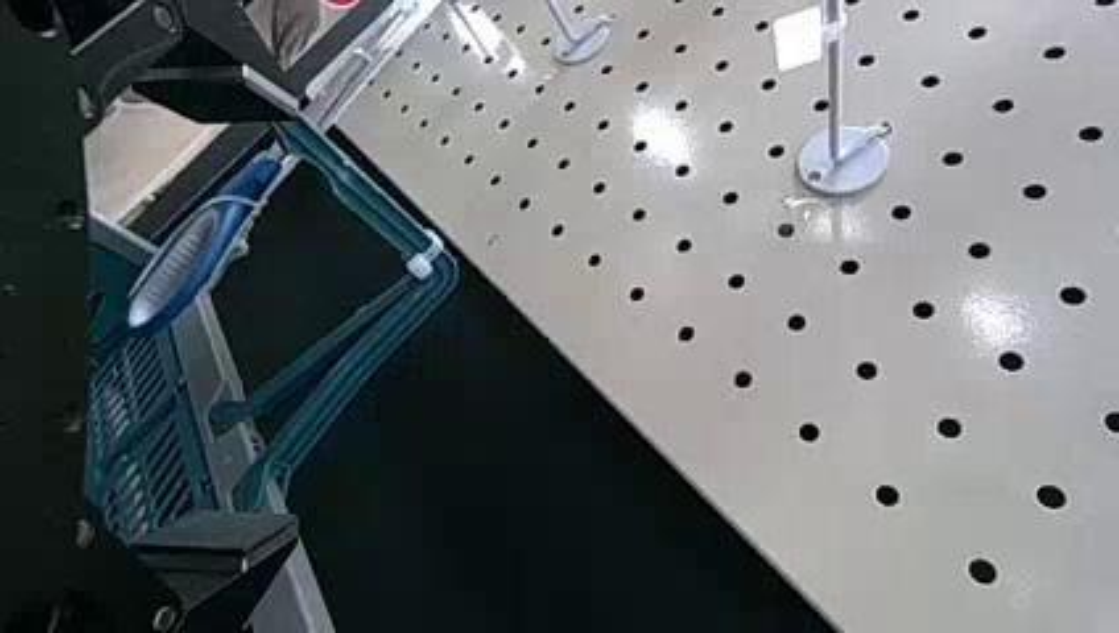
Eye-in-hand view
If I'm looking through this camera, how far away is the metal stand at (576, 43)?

About 33.2 cm

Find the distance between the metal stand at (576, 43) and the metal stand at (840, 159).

About 17.6 cm

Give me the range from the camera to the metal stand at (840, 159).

About 22.8 cm

